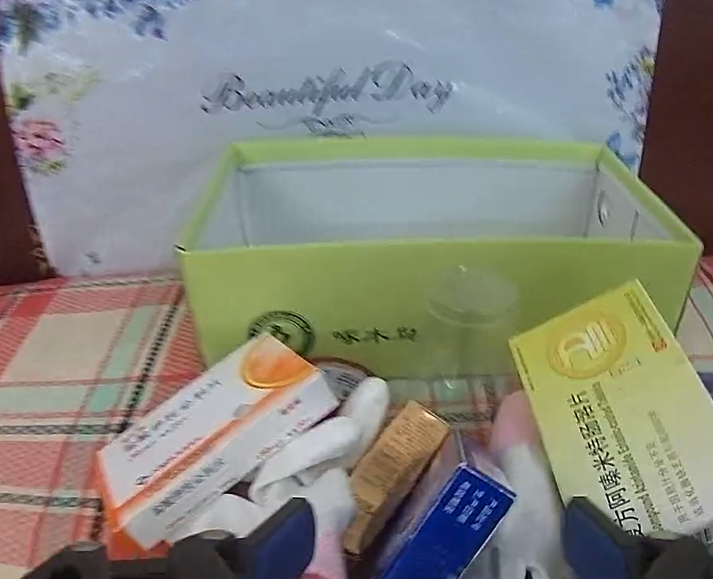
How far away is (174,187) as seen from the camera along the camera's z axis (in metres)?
0.430

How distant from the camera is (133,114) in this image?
396mm

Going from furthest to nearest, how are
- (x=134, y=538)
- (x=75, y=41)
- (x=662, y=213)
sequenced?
(x=75, y=41) > (x=662, y=213) > (x=134, y=538)

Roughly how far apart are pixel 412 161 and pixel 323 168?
0.064m

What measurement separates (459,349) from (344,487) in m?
0.097

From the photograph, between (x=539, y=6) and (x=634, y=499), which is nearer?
(x=634, y=499)

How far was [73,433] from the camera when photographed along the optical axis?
0.304m

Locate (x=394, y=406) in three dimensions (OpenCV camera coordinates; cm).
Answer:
(2.0, 6.3, 31.4)

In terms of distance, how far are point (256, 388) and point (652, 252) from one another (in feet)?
0.696

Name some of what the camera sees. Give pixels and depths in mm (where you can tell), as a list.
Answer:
- open lime-green cardboard box (430, 272): 292 mm
- pink-cuffed white sock (319, 574)
- white glove (524, 542): 181 mm
- orange-and-white medicine box (216, 447): 239 mm
- dark blue carton (438, 542): 141 mm
- plaid-covered table (9, 399): 327 mm

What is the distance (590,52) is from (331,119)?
0.632 ft

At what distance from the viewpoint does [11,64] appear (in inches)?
14.36

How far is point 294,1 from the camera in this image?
0.365 metres

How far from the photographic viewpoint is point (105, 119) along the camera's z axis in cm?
39.6

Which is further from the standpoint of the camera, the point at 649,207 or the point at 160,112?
the point at 160,112

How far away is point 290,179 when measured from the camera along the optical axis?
1.402 ft

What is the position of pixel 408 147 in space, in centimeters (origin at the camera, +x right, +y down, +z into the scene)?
(3.5, -10.2, 41.6)

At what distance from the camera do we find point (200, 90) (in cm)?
39.2
